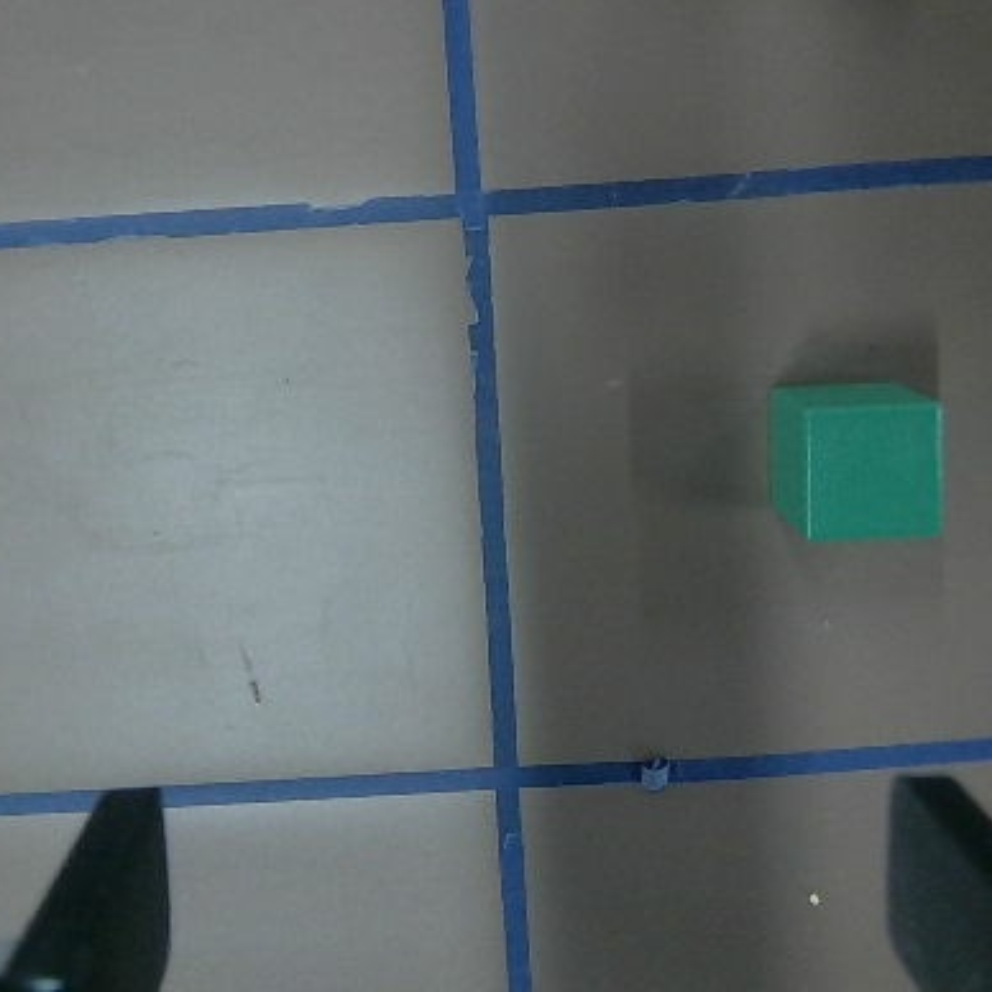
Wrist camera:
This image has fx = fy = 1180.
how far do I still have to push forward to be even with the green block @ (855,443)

0.267 m.

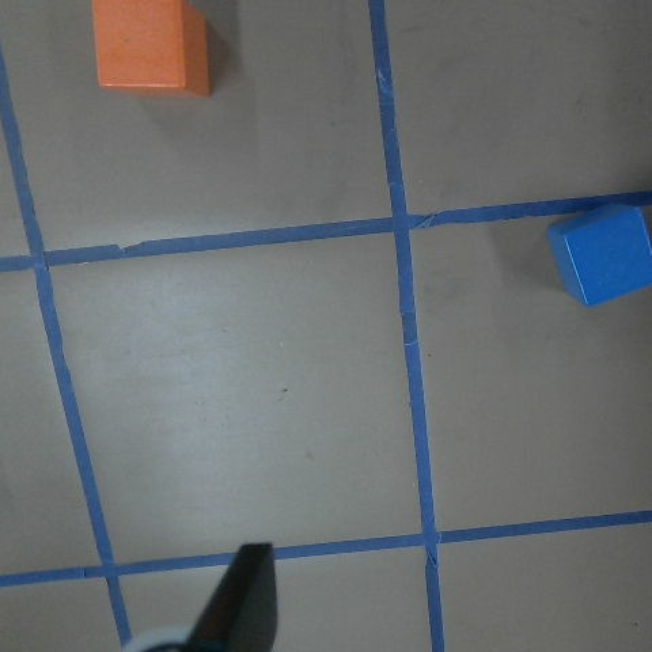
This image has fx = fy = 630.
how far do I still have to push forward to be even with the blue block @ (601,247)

0.231 m.

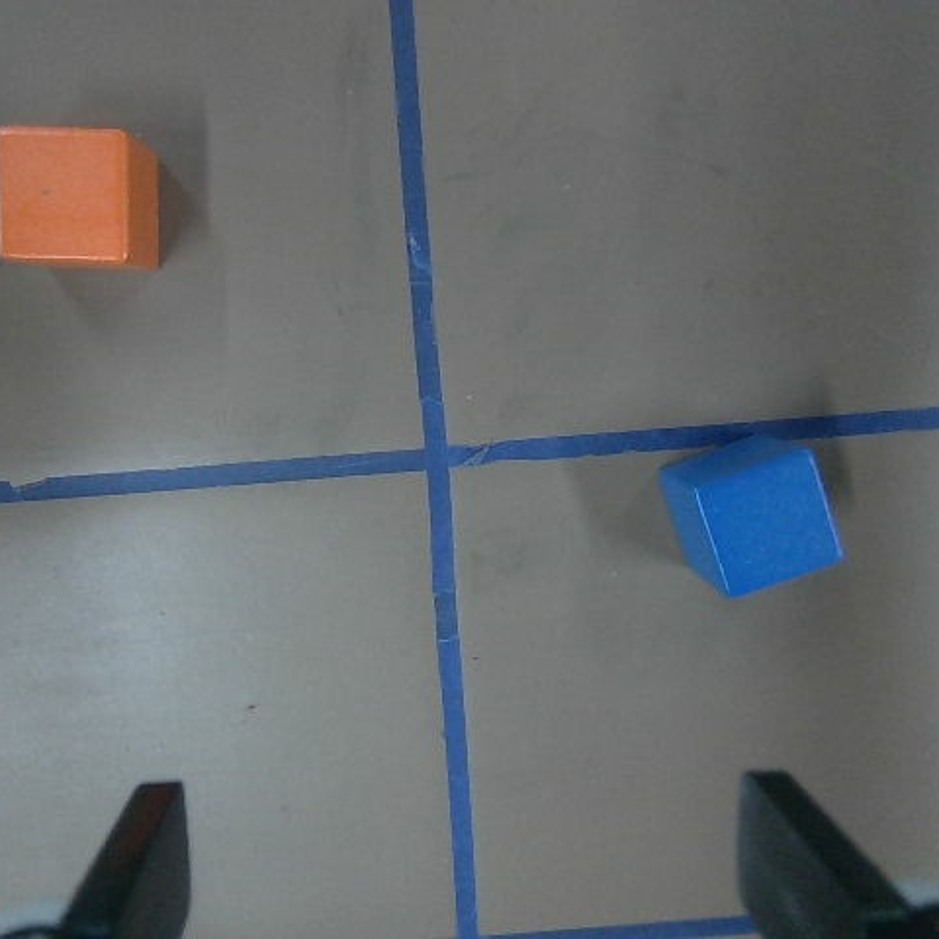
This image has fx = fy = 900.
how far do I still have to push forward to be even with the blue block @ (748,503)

0.200 m.

